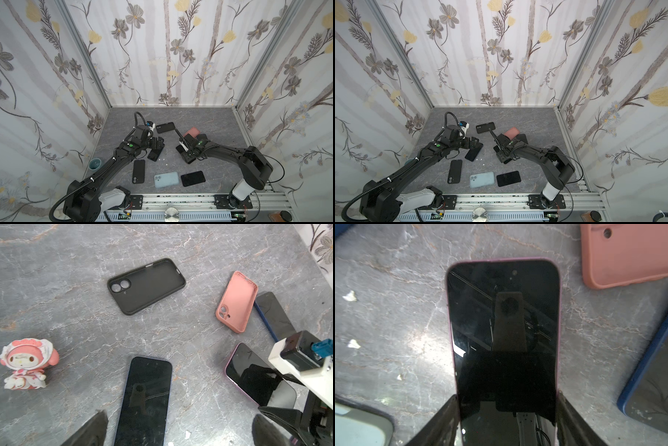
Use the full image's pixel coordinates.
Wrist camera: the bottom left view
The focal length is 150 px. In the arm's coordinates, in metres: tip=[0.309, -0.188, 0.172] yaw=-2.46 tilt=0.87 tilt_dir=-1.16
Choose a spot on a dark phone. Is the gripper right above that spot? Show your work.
Dark phone: pixel (143, 411)
Where the gripper would land: (147, 405)
Offset right in the image ~ -0.006 m
Offset up in the image ~ -0.007 m
Image right, in the arm's axes = (cos(yaw), sin(yaw)) = (cos(-2.46), sin(-2.46)) = (-0.777, -0.630)
Image up, in the arm's axes = (-sin(yaw), cos(yaw)) = (0.630, -0.777)
Move = offset right * image right + offset up * image up = -0.006 * (-0.777, -0.630) + (-0.007) * (0.630, -0.777) = (0.000, 0.009) m
Target = tip + move = (0.309, -0.188) + (0.000, 0.009) = (0.309, -0.179) m
Distance to move = sqrt(0.000**2 + 0.009**2) = 0.009 m
Lined up (within 0.02 m)? 0.009 < 0.02, so yes
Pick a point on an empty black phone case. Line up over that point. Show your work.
Empty black phone case: pixel (145, 286)
Where the gripper would land: (147, 405)
Offset right in the image ~ -0.018 m
Offset up in the image ~ 0.205 m
Image right, in the arm's axes = (cos(yaw), sin(yaw)) = (cos(-2.46), sin(-2.46)) = (-0.777, -0.630)
Image up, in the arm's axes = (-sin(yaw), cos(yaw)) = (0.630, -0.777)
Move = offset right * image right + offset up * image up = -0.018 * (-0.777, -0.630) + 0.205 * (0.630, -0.777) = (0.143, -0.148) m
Target = tip + move = (0.309, -0.188) + (0.143, -0.148) = (0.452, -0.336) m
Distance to move = sqrt(0.143**2 + (-0.148)**2) = 0.206 m
Lined up to begin with (within 0.02 m)? 0.206 >= 0.02, so no
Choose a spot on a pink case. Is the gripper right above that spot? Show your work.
Pink case: pixel (236, 301)
Where the gripper would land: (147, 405)
Offset right in the image ~ 0.196 m
Offset up in the image ~ 0.209 m
Image right, in the arm's axes = (cos(yaw), sin(yaw)) = (cos(-2.46), sin(-2.46)) = (-0.777, -0.630)
Image up, in the arm's axes = (-sin(yaw), cos(yaw)) = (0.630, -0.777)
Move = offset right * image right + offset up * image up = 0.196 * (-0.777, -0.630) + 0.209 * (0.630, -0.777) = (-0.021, -0.286) m
Target = tip + move = (0.309, -0.188) + (-0.021, -0.286) = (0.288, -0.474) m
Distance to move = sqrt((-0.021)**2 + (-0.286)**2) = 0.287 m
Lined up (within 0.02 m)? 0.287 >= 0.02, so no
